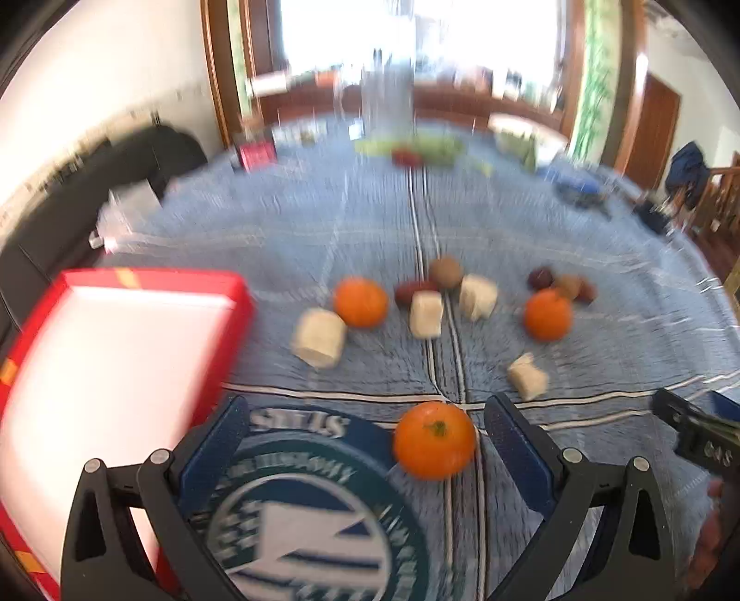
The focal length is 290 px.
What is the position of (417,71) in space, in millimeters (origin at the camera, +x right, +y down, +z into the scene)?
(189, -900, 767)

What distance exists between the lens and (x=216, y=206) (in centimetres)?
28.0

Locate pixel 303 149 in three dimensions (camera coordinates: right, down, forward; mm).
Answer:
(-103, -267, 403)

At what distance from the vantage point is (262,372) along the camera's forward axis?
15.0 cm

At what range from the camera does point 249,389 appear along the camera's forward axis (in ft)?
0.47

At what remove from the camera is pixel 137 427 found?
115 millimetres

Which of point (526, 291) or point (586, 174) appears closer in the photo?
point (526, 291)

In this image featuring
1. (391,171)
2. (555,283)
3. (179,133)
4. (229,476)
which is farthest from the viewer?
(179,133)

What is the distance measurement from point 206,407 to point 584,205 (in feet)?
1.54

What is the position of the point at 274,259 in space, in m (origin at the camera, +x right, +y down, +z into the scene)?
(-0.073, -0.042, 0.214)

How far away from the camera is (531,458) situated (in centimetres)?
6.7

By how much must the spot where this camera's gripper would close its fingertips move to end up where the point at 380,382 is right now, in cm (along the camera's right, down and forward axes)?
(0.7, 0.1, 1.5)

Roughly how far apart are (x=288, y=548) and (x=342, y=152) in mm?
452

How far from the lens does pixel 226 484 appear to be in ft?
0.35

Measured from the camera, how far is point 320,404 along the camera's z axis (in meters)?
0.14

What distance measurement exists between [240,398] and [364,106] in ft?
1.37

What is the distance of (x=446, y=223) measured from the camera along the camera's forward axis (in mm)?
243

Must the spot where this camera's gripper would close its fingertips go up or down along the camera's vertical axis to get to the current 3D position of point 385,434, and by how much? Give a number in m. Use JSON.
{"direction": "down", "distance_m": 0.022}

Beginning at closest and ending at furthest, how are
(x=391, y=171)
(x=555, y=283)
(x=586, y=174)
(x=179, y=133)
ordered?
(x=555, y=283) → (x=391, y=171) → (x=586, y=174) → (x=179, y=133)

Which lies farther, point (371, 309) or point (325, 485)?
point (371, 309)

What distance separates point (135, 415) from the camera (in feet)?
0.39

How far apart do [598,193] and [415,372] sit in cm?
47.0

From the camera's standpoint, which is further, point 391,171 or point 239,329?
point 391,171

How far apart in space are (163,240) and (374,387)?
27.2cm

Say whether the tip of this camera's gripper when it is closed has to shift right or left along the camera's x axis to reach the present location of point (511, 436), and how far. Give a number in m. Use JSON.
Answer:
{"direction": "right", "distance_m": 0.050}

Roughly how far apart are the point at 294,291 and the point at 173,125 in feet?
4.82

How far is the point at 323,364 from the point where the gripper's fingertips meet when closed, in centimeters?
2.9
